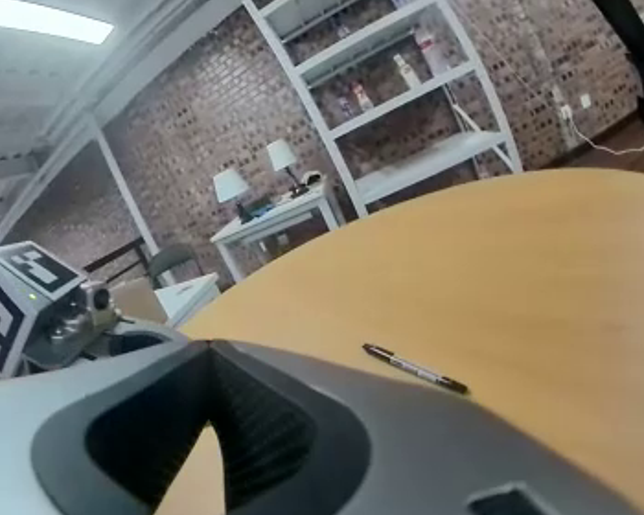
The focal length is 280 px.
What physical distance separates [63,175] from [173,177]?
5.841ft

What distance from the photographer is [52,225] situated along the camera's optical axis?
2667mm

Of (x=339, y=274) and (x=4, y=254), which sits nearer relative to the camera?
(x=4, y=254)

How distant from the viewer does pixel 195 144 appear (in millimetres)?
2117

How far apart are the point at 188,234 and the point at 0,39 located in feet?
7.950

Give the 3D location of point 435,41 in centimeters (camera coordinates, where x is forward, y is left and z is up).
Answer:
(132.8, -73.4, 113.6)

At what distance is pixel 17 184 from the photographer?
239.1 cm

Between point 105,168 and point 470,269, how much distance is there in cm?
322.4

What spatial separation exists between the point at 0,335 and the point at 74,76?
3.177 metres

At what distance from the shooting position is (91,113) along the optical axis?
1.906 meters

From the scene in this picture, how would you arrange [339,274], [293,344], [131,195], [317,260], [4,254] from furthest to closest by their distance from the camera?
[131,195] → [317,260] → [339,274] → [293,344] → [4,254]

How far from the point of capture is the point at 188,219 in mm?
2455

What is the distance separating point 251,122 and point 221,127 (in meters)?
0.271

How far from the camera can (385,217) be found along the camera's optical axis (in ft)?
2.602

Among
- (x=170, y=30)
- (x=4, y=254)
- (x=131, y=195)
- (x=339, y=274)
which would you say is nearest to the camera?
(x=4, y=254)

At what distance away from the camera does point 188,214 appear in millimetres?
2431

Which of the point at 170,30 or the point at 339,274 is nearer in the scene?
the point at 339,274

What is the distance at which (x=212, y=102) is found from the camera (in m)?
1.946

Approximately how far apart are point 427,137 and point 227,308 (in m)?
1.950

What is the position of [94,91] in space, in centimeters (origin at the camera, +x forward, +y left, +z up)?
(161.1, 196.7, 148.0)

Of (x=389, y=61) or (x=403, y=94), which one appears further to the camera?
(x=389, y=61)

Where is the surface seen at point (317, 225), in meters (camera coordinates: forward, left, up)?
(2.344, 0.033, 0.262)

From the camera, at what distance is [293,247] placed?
2436 millimetres
